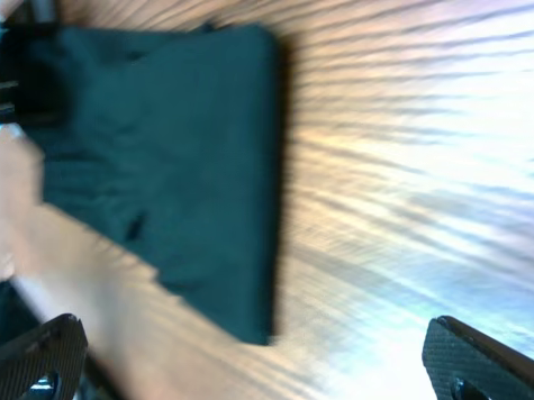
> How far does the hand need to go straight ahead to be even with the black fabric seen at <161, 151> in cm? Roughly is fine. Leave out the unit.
22
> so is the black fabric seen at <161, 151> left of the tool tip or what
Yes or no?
yes
